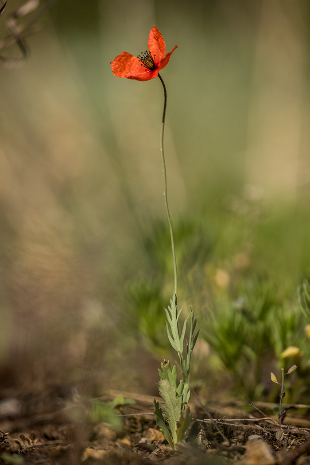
straight-line distance the green flower stem located at (165,192) to the poppy petal located at (156,44) ... 98mm
camera depth of the green flower stem located at (165,192) ... 232mm
range the crinkled red petal located at (128,66) to the point at (246,315) ... 223mm
